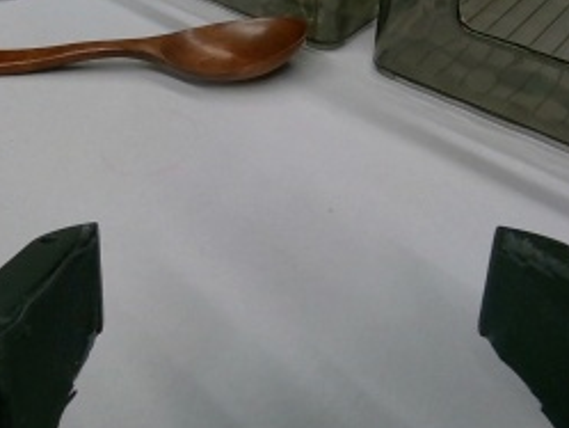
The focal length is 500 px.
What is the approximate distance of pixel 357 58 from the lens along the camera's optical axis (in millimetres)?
228

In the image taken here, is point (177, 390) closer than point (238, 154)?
Yes

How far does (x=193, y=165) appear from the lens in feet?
0.606

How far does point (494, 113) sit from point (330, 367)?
12.2 cm

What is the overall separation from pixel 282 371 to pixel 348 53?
154 mm

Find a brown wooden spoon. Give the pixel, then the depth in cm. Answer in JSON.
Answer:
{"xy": [135, 51], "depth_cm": 21.8}

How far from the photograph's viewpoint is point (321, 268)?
155 millimetres

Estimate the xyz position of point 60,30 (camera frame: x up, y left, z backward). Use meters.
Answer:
(0.096, 0.118, -0.251)

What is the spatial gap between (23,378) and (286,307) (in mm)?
91

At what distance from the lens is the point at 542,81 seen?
0.177 meters

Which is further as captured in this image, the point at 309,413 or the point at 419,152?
the point at 419,152

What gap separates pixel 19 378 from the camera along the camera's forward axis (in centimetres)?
6.2

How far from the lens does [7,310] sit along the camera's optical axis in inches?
2.40

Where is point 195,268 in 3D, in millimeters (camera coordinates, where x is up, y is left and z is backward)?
(-17, 28, -155)

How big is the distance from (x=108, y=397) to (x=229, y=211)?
7.0cm

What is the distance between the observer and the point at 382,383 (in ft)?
0.432

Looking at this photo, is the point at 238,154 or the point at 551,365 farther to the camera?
the point at 238,154

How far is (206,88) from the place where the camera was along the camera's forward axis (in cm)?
21.6
